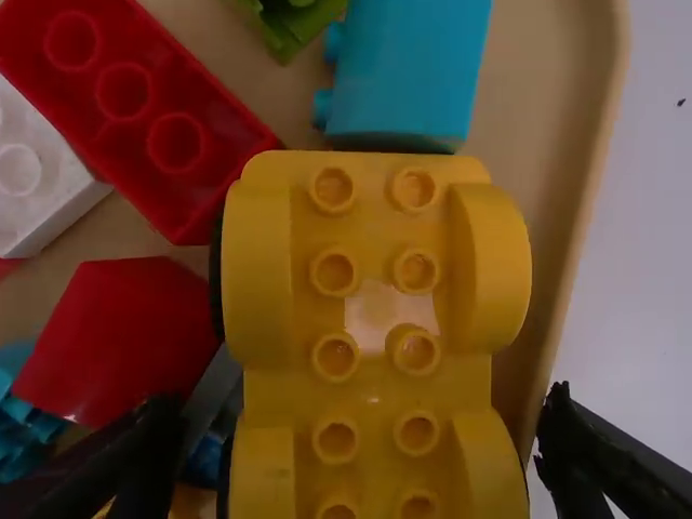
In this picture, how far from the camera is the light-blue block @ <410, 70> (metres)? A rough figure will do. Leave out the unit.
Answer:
0.08
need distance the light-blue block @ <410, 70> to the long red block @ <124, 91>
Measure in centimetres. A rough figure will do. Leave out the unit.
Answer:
6
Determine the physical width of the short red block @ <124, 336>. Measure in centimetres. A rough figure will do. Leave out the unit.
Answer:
3
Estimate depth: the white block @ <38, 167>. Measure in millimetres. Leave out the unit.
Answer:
100
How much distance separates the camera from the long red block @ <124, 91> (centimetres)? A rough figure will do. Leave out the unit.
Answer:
9
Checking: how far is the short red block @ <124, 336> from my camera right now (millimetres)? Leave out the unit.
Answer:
88
